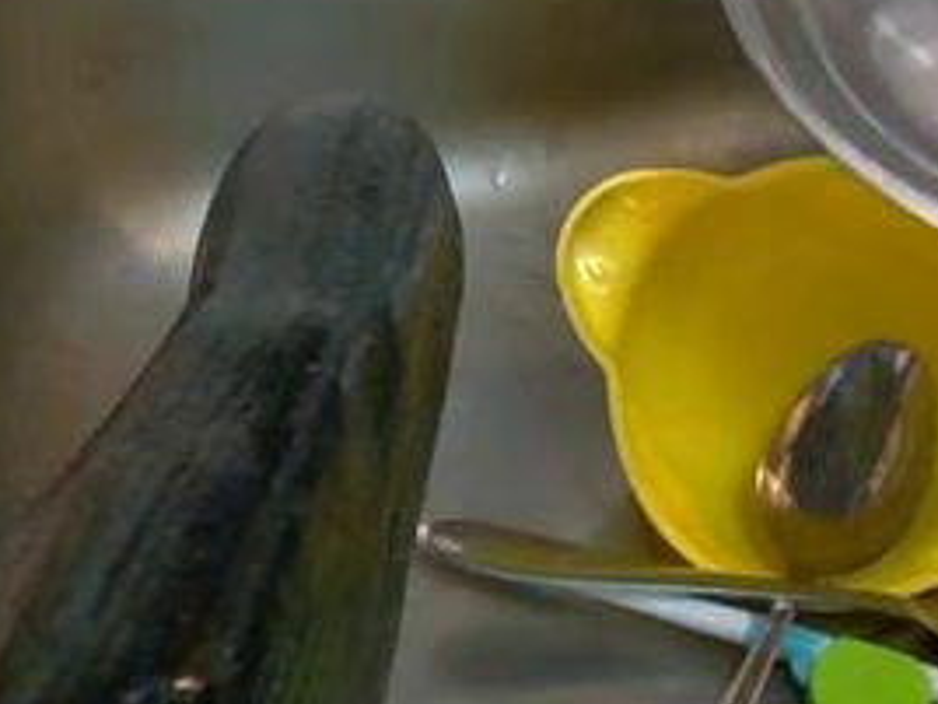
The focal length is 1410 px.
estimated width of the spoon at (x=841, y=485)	37 millimeters
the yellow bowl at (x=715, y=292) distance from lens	341 millimeters
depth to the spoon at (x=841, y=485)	335 millimeters
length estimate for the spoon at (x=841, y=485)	60 millimeters
